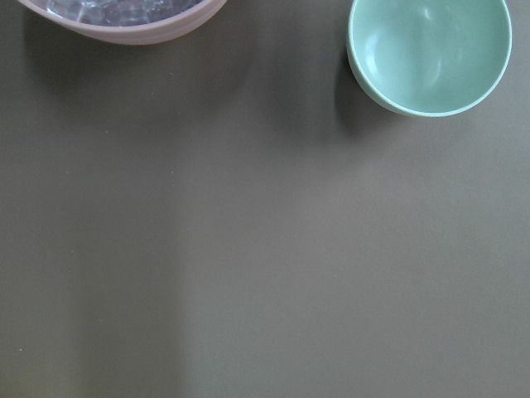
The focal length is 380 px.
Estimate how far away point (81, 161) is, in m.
0.333
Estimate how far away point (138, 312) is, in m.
0.336
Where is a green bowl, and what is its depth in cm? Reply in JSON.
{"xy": [426, 57], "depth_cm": 34.9}
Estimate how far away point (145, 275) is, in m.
0.337
